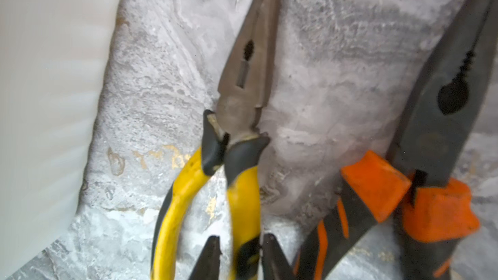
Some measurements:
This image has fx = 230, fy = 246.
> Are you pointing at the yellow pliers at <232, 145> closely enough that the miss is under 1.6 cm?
No
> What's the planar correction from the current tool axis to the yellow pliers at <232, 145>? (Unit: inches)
Left by 0.2 in, then up by 1.5 in
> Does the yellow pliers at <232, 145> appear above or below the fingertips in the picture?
Above
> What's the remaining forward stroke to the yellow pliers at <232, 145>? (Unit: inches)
0.6 in
